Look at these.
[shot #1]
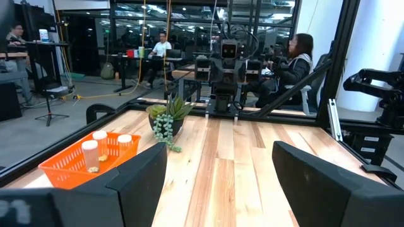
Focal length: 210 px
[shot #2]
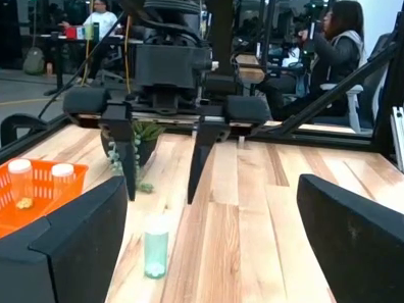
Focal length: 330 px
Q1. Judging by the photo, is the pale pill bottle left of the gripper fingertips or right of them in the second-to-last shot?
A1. left

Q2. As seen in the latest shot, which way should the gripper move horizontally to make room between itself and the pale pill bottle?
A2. right

